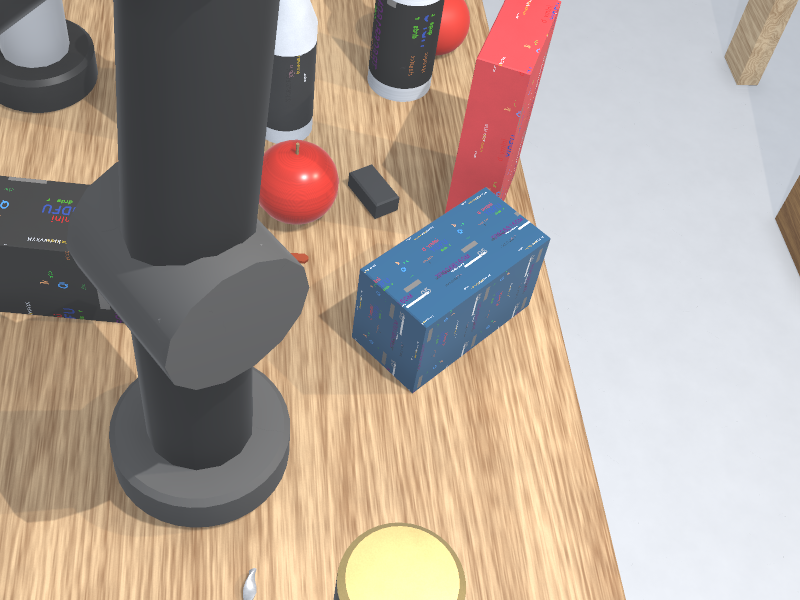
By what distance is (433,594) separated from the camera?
52.5 centimetres

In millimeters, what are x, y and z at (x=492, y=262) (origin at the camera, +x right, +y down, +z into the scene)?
(64, -26, 723)

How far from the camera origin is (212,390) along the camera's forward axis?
0.586m

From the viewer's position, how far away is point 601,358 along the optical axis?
1.938 meters

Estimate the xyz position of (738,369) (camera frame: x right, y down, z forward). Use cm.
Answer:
(63.2, 13.0, 195.6)

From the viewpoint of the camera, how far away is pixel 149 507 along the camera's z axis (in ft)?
2.141

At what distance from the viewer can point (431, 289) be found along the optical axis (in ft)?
2.305

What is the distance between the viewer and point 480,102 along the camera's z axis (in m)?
0.733

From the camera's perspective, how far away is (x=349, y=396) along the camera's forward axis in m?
0.737

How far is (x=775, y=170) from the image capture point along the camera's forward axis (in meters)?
2.312

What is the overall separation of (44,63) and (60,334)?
253 mm

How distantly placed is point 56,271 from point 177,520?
0.192 meters

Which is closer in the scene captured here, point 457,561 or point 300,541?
point 457,561

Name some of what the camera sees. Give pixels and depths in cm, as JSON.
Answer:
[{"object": "block", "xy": [373, 191], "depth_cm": 83.9}]

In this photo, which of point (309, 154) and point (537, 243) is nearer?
point (537, 243)

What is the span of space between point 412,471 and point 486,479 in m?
0.050

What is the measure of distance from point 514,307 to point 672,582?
1.056m

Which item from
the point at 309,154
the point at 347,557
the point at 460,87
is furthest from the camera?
the point at 460,87
